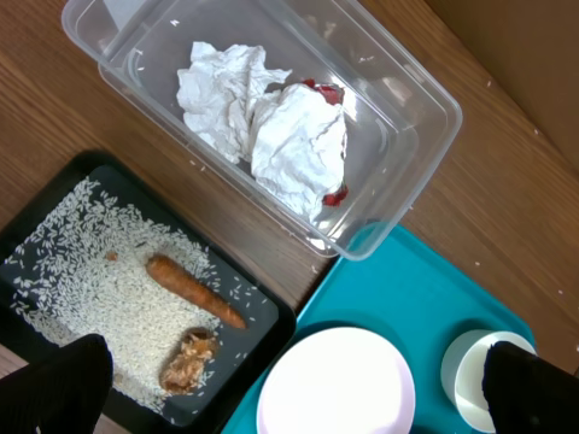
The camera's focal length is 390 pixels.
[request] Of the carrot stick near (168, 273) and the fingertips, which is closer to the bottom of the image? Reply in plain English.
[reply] The fingertips are nearer the bottom of the image than the carrot stick near (168, 273).
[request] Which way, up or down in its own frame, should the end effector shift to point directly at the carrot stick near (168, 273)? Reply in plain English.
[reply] You'd move down.
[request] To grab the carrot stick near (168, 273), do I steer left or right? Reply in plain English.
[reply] Should be left.
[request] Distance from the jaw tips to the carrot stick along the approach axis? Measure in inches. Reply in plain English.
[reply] About 9.8 inches along the axis.
